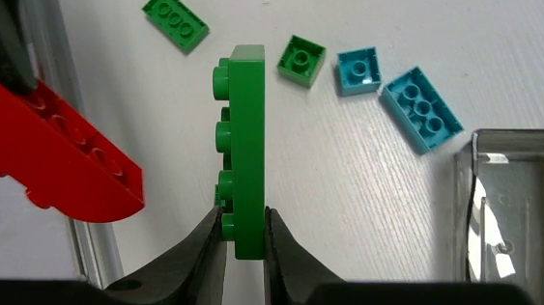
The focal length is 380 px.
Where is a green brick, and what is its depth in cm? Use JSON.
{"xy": [244, 130], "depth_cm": 10.5}
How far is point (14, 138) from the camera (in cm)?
10.6
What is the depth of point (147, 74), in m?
0.367
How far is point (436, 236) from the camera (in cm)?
30.7
